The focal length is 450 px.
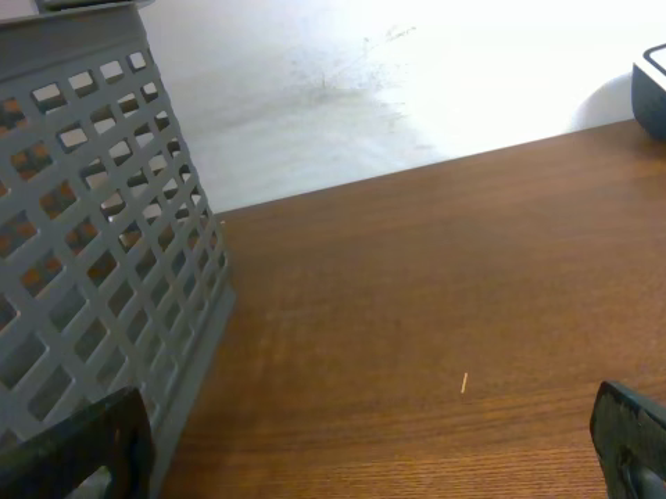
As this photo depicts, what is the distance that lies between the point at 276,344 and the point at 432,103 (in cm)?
36.9

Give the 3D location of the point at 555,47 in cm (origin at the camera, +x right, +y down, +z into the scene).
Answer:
(26.5, -24.1, 51.2)

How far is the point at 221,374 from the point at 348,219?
0.247 m

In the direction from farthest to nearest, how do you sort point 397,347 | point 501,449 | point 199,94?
point 199,94
point 397,347
point 501,449

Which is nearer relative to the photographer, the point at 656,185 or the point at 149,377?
the point at 149,377

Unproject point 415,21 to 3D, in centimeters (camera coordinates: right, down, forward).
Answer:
(9.9, -27.2, 52.7)

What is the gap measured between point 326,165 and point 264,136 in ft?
0.312

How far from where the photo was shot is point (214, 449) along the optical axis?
0.325m

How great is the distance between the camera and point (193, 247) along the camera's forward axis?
39.6 centimetres

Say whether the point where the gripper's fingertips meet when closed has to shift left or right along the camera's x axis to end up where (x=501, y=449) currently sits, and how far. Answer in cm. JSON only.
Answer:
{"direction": "right", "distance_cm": 8.9}

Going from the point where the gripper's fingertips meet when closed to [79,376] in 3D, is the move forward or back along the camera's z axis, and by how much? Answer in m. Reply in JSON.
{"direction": "forward", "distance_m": 0.151}

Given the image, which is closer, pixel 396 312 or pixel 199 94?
pixel 396 312

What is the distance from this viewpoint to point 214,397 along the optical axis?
37.2 centimetres

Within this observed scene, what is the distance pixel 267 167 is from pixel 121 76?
0.338 metres

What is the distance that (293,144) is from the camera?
25.23 inches

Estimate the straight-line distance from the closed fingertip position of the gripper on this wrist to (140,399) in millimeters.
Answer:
48

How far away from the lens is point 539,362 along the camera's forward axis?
28.9 centimetres

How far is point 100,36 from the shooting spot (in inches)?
12.14

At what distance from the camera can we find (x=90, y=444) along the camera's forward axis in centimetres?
8.0

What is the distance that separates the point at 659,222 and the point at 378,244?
262mm

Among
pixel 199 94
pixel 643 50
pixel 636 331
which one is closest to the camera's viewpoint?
pixel 636 331

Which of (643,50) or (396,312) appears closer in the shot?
(396,312)

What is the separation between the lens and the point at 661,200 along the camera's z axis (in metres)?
0.382

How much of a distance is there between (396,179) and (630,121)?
0.305 meters

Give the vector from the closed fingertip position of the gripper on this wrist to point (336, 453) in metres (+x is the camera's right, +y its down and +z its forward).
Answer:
(-0.005, 0.097, 0.192)

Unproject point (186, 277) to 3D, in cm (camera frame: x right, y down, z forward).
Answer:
(-11.6, 2.3, 37.1)

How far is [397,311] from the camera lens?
383mm
